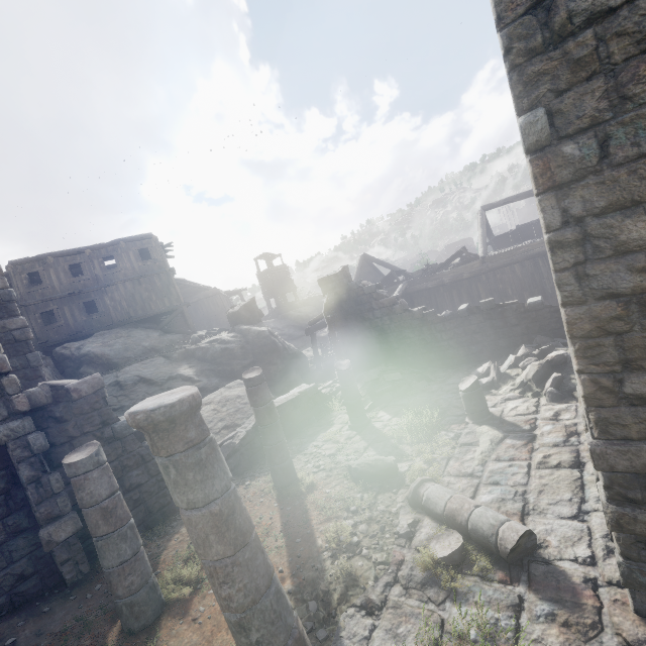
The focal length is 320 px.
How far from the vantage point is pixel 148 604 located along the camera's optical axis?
5.10 m

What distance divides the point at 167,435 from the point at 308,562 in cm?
452

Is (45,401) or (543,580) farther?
(45,401)

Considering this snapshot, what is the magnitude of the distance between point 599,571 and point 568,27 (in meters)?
5.94

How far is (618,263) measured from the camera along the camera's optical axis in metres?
2.80

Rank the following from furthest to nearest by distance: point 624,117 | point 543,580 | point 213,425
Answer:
point 213,425, point 543,580, point 624,117

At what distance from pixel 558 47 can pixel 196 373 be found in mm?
18413

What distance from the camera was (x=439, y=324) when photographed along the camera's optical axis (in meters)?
13.9

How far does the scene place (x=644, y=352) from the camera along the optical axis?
2873 mm

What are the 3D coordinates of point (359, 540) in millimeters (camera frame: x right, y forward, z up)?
(655, 5746, -3870)

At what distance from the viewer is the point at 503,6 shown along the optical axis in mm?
2736

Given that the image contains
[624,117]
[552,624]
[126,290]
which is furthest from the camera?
[126,290]

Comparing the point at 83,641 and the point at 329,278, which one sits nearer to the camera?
the point at 83,641

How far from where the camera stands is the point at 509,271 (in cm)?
1741

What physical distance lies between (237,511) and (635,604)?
4.46 m

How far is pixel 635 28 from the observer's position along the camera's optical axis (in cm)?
238

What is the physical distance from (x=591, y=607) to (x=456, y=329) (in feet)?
34.6

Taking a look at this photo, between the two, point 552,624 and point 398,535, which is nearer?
point 552,624

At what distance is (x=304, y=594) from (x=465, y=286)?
17369 mm

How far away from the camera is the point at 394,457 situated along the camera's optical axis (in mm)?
7762

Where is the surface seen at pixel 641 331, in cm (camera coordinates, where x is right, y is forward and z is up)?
(280, 284, -8)

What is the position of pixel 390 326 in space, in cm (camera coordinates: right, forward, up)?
(316, 1520, -17)

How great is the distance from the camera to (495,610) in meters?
4.08
